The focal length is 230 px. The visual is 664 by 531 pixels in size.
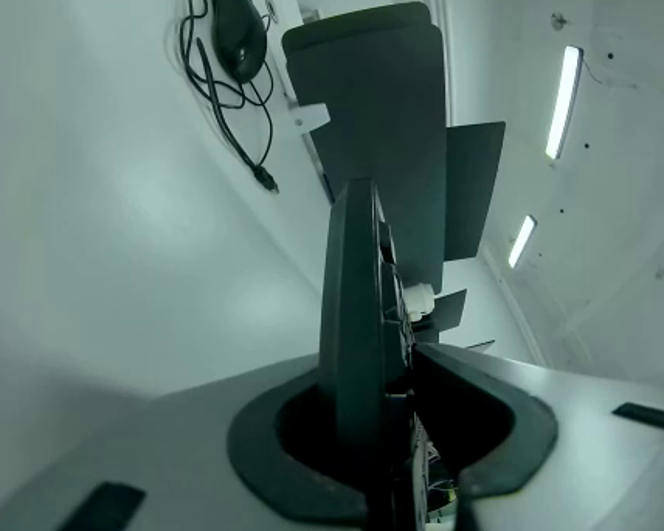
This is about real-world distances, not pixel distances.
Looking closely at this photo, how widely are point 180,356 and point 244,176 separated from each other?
14.8cm

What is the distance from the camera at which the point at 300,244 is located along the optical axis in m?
0.30

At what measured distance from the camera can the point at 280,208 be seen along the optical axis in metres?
0.26

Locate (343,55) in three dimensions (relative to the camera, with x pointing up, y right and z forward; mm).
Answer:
(297, 3, 260)

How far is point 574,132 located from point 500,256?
9.929ft

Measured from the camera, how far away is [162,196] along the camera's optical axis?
4.42 inches

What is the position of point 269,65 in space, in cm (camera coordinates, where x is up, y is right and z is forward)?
(27.6, -10.3, 26.8)

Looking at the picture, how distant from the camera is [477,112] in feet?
7.91

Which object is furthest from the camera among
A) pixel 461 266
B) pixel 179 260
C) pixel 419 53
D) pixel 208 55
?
pixel 461 266

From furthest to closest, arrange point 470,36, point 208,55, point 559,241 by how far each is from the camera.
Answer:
point 559,241 > point 470,36 > point 208,55

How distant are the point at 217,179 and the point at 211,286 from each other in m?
0.08

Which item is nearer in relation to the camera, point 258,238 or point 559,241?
point 258,238

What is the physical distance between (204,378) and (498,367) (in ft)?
0.45

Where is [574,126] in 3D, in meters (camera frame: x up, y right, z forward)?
(1.540, 2.720, 1.500)

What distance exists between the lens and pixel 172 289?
0.11 metres

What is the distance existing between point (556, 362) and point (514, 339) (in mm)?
834

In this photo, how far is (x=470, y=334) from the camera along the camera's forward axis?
11.657 feet

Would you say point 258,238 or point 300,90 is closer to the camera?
point 258,238

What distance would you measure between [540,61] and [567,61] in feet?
3.08

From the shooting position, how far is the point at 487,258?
13.935 ft

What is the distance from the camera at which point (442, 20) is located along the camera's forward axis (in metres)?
1.51

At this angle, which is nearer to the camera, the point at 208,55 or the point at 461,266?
the point at 208,55

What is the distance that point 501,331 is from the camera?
11.094ft
